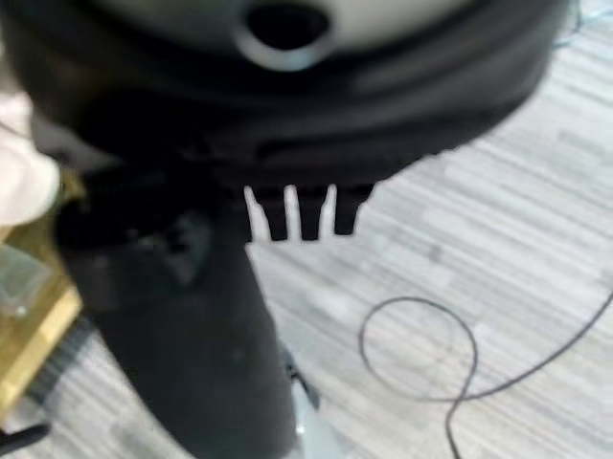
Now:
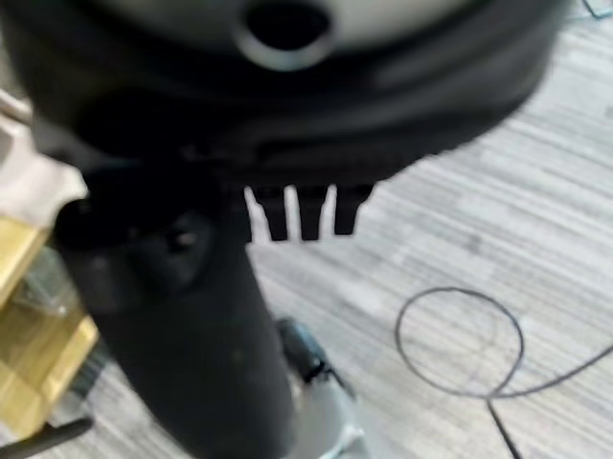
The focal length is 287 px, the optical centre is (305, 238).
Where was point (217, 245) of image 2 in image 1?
on the gripper
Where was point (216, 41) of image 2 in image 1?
on the gripper
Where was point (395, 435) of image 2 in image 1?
[356, 437]
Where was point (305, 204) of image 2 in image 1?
on the gripper
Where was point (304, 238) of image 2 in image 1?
on the gripper
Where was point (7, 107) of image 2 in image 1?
out of view
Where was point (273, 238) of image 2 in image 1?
on the gripper
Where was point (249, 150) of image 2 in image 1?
on the gripper
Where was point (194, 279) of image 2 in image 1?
on the gripper
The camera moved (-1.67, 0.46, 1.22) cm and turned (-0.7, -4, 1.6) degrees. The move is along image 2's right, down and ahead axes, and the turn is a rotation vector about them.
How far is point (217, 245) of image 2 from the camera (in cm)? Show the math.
Match in image 1: it moves with the camera, so can't triangulate
Depth ≈ 6.7 cm
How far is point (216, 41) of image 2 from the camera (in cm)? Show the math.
Match in image 1: it moves with the camera, so can't triangulate
Depth ≈ 4.3 cm
